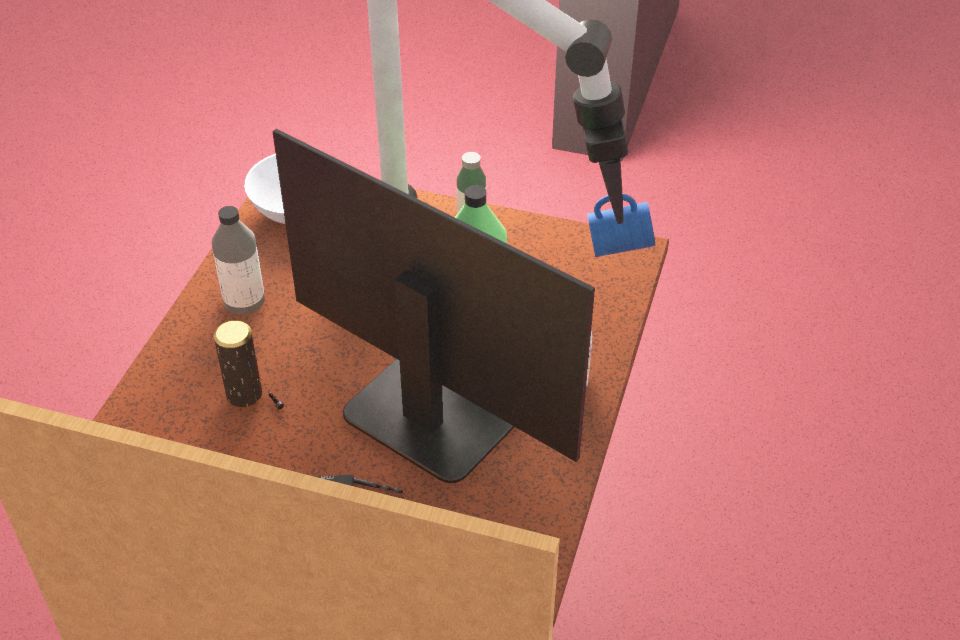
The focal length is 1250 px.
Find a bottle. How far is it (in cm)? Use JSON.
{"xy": [237, 264], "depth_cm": 190.8}
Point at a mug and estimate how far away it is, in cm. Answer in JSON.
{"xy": [622, 233], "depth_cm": 188.7}
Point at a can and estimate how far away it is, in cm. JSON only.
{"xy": [238, 363], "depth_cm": 177.4}
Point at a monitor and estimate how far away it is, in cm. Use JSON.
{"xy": [436, 317], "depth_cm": 165.1}
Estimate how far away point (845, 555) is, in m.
2.434
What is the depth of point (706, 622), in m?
2.328
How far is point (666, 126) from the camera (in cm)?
342.8
